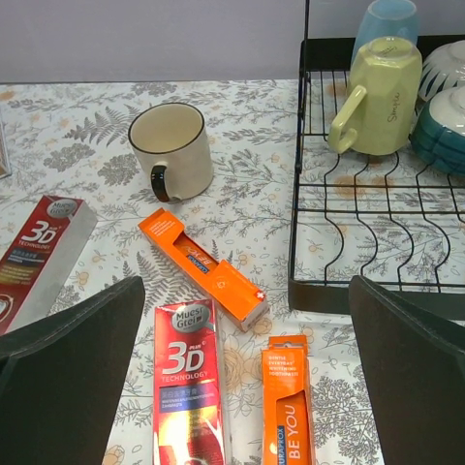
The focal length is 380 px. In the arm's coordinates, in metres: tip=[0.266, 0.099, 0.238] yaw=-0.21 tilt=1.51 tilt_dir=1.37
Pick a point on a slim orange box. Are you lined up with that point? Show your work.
Slim orange box: pixel (288, 412)
Going straight down, the gripper lands at: (270, 403)
Error right in the image: about 0.013 m
Error up in the image: about -0.004 m
Image right, in the arm's axes = (cos(yaw), sin(yaw)) = (cos(-0.21), sin(-0.21)) = (0.978, -0.208)
Image up, in the arm's axes = (-sin(yaw), cos(yaw)) = (0.208, 0.978)
Move = error right * image right + error up * image up = 0.013 * (0.978, -0.208) + (-0.004) * (0.208, 0.978) = (0.012, -0.007) m
Target = tip + move = (0.266, 0.099) + (0.012, -0.007) = (0.278, 0.092) m
Length of the move = sqrt(0.012^2 + (-0.007)^2) = 0.014 m
Lined up (within 0.02 m)? 0.014 < 0.02, so yes
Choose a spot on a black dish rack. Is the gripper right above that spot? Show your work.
Black dish rack: pixel (440, 201)
Going straight down, the gripper lands at: (270, 403)
Error right in the image: about 0.202 m
Error up in the image: about 0.221 m
Image right, in the arm's axes = (cos(yaw), sin(yaw)) = (cos(-0.21), sin(-0.21)) = (0.978, -0.208)
Image up, in the arm's axes = (-sin(yaw), cos(yaw)) = (0.208, 0.978)
Move = error right * image right + error up * image up = 0.202 * (0.978, -0.208) + 0.221 * (0.208, 0.978) = (0.244, 0.174) m
Target = tip + move = (0.266, 0.099) + (0.244, 0.174) = (0.510, 0.273) m
Length of the move = sqrt(0.244^2 + 0.174^2) = 0.300 m
Lined up (within 0.02 m)? 0.300 >= 0.02, so no
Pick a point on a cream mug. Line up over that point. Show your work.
Cream mug: pixel (167, 136)
Going straight down, the gripper lands at: (270, 403)
Error right in the image: about -0.115 m
Error up in the image: about 0.302 m
Image right, in the arm's axes = (cos(yaw), sin(yaw)) = (cos(-0.21), sin(-0.21)) = (0.978, -0.208)
Image up, in the arm's axes = (-sin(yaw), cos(yaw)) = (0.208, 0.978)
Move = error right * image right + error up * image up = -0.115 * (0.978, -0.208) + 0.302 * (0.208, 0.978) = (-0.050, 0.319) m
Target = tip + move = (0.266, 0.099) + (-0.050, 0.319) = (0.216, 0.418) m
Length of the move = sqrt((-0.050)^2 + 0.319^2) = 0.323 m
Already lined up (within 0.02 m)? 0.323 >= 0.02, so no
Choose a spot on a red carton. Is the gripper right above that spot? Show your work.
Red carton: pixel (18, 294)
Going straight down, the gripper lands at: (270, 403)
Error right in the image: about -0.247 m
Error up in the image: about 0.103 m
Image right, in the arm's axes = (cos(yaw), sin(yaw)) = (cos(-0.21), sin(-0.21)) = (0.978, -0.208)
Image up, in the arm's axes = (-sin(yaw), cos(yaw)) = (0.208, 0.978)
Move = error right * image right + error up * image up = -0.247 * (0.978, -0.208) + 0.103 * (0.208, 0.978) = (-0.220, 0.152) m
Target = tip + move = (0.266, 0.099) + (-0.220, 0.152) = (0.046, 0.251) m
Length of the move = sqrt((-0.220)^2 + 0.152^2) = 0.267 m
Lined up (within 0.02 m)? 0.267 >= 0.02, so no
